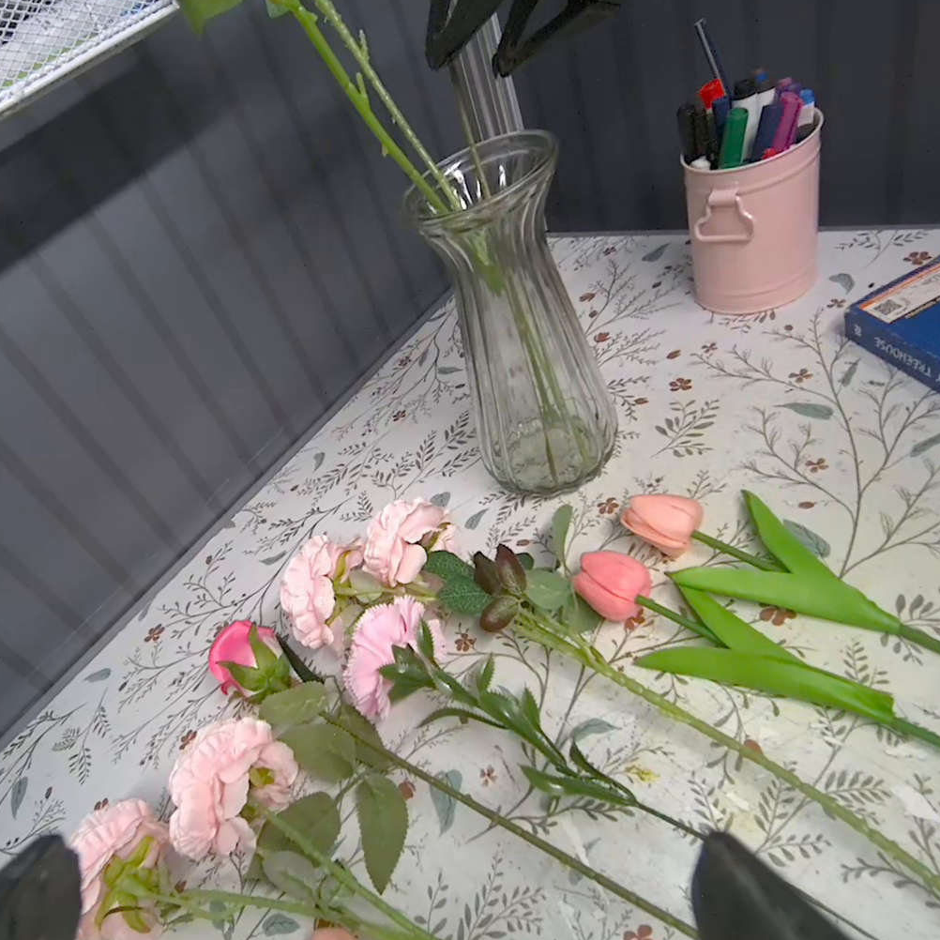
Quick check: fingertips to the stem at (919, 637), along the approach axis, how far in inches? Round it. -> 7 in
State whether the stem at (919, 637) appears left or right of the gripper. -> Right
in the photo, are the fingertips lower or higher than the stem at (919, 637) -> Lower
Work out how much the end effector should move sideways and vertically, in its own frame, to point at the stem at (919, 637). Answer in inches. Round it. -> 10 in to the right and 4 in down
